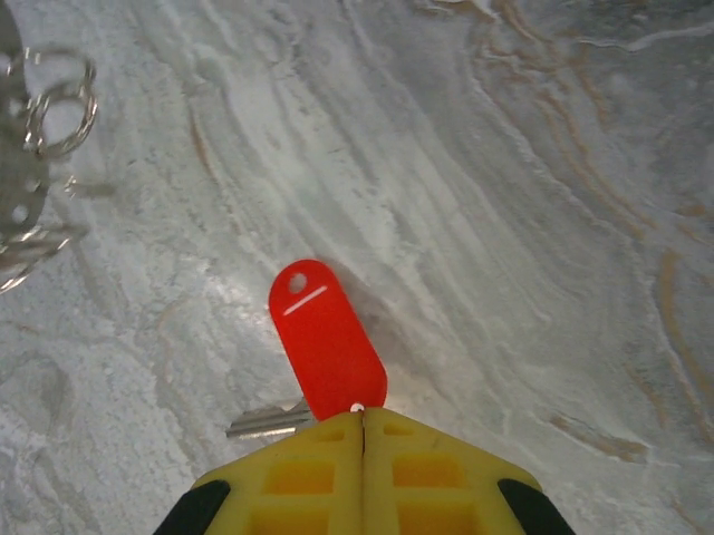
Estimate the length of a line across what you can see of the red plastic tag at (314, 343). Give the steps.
Real size ~ 2.2 cm
Opposite edges: (287, 355), (360, 325)
Size in pixels = sqrt((360 - 287)**2 + (355 - 325)**2) = 79 px
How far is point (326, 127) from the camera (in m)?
0.121
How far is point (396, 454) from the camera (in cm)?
7.2
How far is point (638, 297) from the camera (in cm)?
10.6
